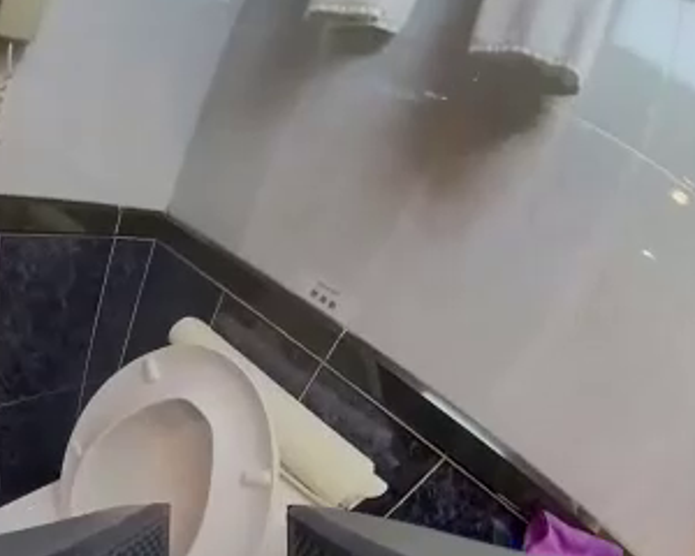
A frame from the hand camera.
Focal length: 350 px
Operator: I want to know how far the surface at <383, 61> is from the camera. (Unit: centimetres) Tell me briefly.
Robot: Seen from the camera, the surface at <383, 61> lies at a depth of 51.0 cm.
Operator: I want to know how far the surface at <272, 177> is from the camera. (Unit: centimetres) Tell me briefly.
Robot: Seen from the camera, the surface at <272, 177> lies at a depth of 58.1 cm.
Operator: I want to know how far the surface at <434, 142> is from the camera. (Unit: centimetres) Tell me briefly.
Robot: Seen from the camera, the surface at <434, 142> lies at a depth of 49.0 cm.
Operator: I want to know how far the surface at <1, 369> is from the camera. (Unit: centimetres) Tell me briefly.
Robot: Seen from the camera, the surface at <1, 369> lies at a depth of 44.0 cm.
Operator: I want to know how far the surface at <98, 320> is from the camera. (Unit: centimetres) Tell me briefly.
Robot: Seen from the camera, the surface at <98, 320> lies at a depth of 63.2 cm.
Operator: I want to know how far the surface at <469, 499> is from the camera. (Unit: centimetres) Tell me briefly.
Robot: Seen from the camera, the surface at <469, 499> lies at a depth of 46.3 cm.
